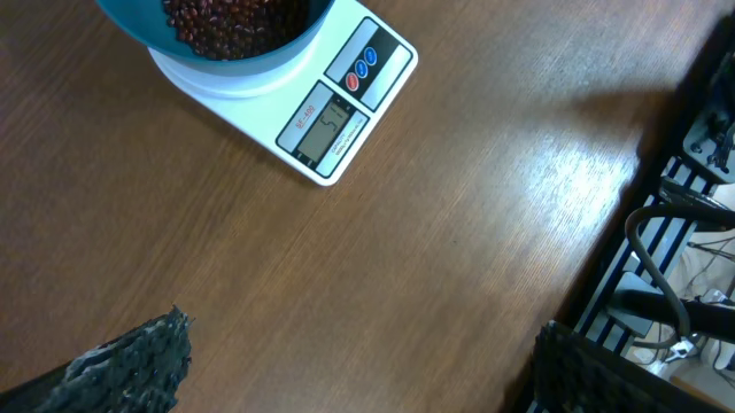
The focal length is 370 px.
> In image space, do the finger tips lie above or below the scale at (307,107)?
Below
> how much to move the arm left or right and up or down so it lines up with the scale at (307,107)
5.2 cm to the left and 0.9 cm up
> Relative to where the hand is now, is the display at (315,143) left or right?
Left
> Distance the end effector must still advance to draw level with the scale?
25.3 cm
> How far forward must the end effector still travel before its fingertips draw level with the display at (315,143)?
24.1 cm
